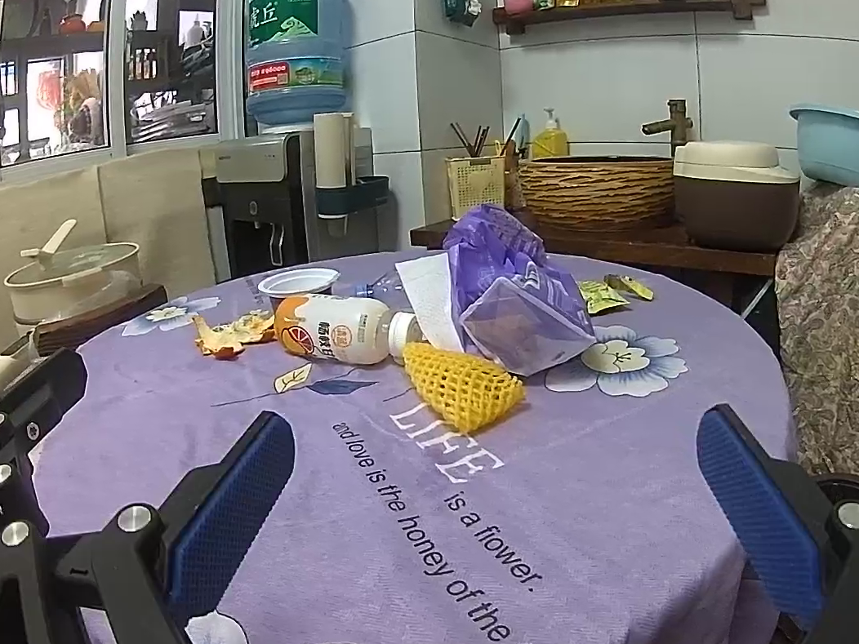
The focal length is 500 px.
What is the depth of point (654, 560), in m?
0.207
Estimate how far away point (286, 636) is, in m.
0.163
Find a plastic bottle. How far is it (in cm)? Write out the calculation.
Location: (351, 330)
Endpoints: (346, 363), (351, 297)
Apparent span = sqrt((351 - 346)^2 + (363 - 297)^2) = 66 px
Physical span ≈ 5.8 cm
Distance from the camera = focal length * physical span / apparent span = 500 * 5.8 / 66 = 43.9 cm
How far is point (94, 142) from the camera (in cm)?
88.7
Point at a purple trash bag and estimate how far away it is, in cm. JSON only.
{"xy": [518, 308], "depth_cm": 36.0}
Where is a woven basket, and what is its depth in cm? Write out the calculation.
Location: (568, 190)
Endpoints: (596, 157), (596, 228)
Apparent span = 228 - 157 = 71 px
Physical span ≈ 14.2 cm
Distance from the camera = focal length * physical span / apparent span = 500 * 14.2 / 71 = 100.0 cm
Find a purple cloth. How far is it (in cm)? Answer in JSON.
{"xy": [523, 599], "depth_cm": 19.2}
